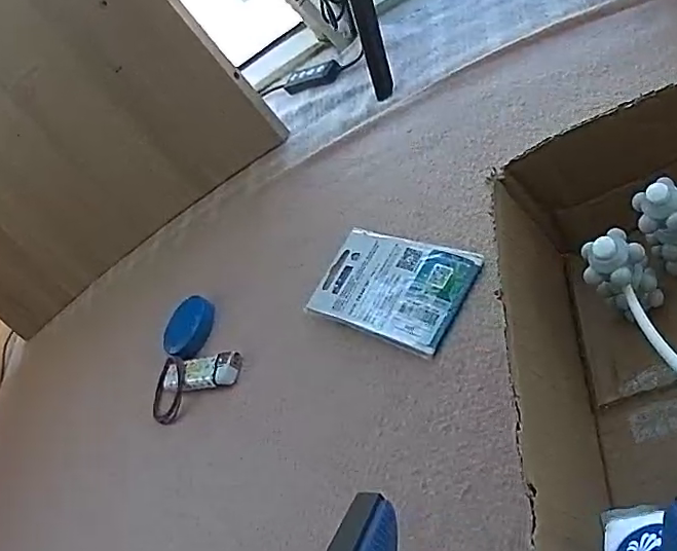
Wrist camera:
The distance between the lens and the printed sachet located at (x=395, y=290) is 339 millimetres.
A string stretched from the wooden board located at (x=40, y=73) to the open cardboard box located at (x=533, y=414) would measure 566 millimetres.
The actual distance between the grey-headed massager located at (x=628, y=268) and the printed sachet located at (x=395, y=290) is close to 152 millimetres.
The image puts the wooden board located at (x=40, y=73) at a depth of 551 millimetres.
